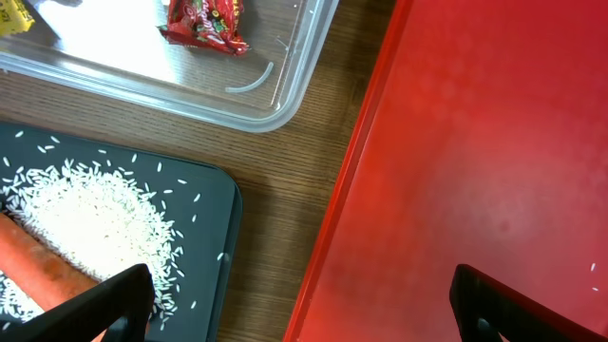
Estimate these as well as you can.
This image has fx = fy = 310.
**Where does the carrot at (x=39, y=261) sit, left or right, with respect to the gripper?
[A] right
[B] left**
[B]

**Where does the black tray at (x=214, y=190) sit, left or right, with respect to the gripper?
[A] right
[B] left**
[B]

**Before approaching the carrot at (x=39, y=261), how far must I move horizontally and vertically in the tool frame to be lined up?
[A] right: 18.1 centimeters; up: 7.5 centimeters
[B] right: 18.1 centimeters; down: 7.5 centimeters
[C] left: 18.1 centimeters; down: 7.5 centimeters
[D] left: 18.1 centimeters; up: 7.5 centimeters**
[C]

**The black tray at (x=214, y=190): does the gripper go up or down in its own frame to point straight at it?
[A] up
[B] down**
[B]

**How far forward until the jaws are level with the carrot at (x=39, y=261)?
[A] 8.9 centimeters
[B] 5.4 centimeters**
[A]

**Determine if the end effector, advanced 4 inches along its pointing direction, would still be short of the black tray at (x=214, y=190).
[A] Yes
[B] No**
[A]

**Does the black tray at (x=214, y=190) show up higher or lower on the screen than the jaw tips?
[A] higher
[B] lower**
[A]

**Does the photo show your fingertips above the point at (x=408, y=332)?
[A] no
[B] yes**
[B]

